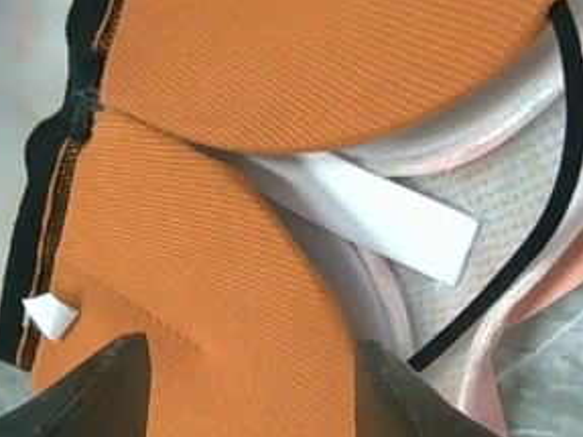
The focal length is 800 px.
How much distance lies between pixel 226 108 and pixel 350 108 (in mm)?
38

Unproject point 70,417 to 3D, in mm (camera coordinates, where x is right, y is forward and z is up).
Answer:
(-28, 99, -25)

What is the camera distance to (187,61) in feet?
0.769

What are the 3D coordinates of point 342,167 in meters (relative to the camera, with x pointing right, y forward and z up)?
(0.014, 0.232, 0.014)

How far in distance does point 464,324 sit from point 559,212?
45mm

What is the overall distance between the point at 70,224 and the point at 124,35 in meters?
0.064

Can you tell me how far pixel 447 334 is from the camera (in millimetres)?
227

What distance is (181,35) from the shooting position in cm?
23.7

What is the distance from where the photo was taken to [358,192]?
0.231 metres

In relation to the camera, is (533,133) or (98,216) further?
(98,216)

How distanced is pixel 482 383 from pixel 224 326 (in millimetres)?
77

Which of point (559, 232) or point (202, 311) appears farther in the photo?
point (202, 311)

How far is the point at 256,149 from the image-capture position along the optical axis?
22.3 cm

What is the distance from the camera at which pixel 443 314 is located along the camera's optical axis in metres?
0.231

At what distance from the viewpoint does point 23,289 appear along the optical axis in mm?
278

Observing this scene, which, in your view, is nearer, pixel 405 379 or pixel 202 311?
pixel 405 379

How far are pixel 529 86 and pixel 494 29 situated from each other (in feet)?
0.071

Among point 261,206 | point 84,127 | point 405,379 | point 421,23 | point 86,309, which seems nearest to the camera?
point 405,379

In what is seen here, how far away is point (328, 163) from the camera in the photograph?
23.3 cm

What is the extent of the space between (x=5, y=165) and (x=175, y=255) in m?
0.154

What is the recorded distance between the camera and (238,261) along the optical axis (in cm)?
23.1

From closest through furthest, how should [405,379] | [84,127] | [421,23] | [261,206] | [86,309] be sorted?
[405,379], [421,23], [261,206], [84,127], [86,309]

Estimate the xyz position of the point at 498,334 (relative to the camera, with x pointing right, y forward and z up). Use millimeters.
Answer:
(58, 225, -33)
